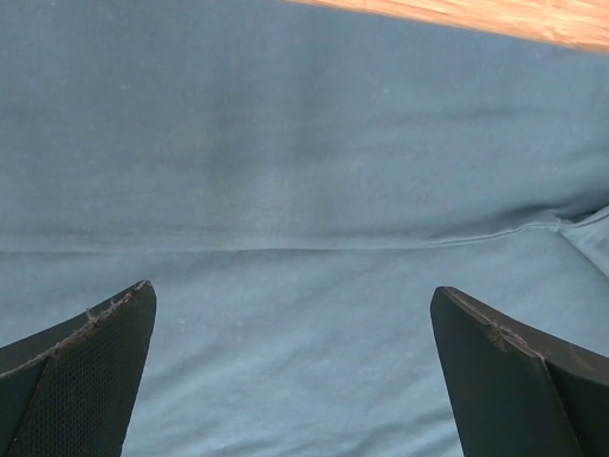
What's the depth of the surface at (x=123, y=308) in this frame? 4.8 inches
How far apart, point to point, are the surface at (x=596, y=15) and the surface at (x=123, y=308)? 11.7 inches
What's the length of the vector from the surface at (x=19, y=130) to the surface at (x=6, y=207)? 1.5 inches
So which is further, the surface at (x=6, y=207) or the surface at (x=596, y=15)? the surface at (x=596, y=15)
